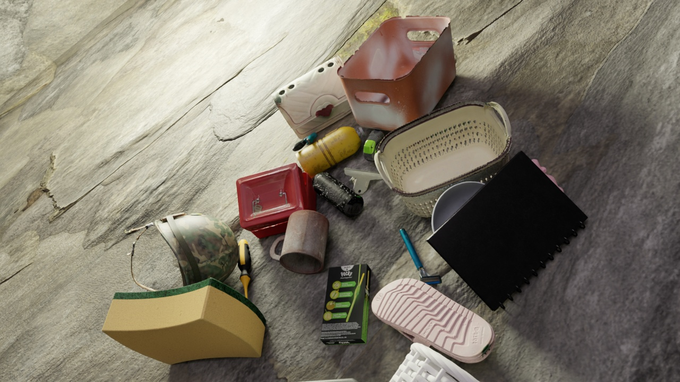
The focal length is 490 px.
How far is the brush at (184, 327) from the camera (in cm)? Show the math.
Edge pixels: (102, 331), (264, 317)
Physical span across the view: about 30.9 cm
Apparent span = sqrt((264 - 102)^2 + (331 - 317)^2) = 163 px
Depth = focal length * physical span / apparent span = 490 * 30.9 / 163 = 92.9 cm
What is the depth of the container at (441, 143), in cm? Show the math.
Edge pixels: (389, 187), (506, 114)
Physical span across the view: about 27.0 cm
Apparent span = sqrt((506 - 389)^2 + (187 - 114)^2) = 138 px
Depth = focal length * physical span / apparent span = 490 * 27.0 / 138 = 95.9 cm
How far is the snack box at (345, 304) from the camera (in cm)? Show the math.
Edge pixels: (349, 265), (343, 344)
Physical span across the view: about 15.0 cm
Apparent span = sqrt((349 - 343)^2 + (344 - 265)^2) = 79 px
Depth = focal length * physical span / apparent span = 490 * 15.0 / 79 = 93.0 cm
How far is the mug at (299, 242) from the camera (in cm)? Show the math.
Edge pixels: (302, 209), (302, 274)
Physical span across the view: about 13.3 cm
Apparent span = 274 - 209 = 65 px
Depth = focal length * physical span / apparent span = 490 * 13.3 / 65 = 100.3 cm
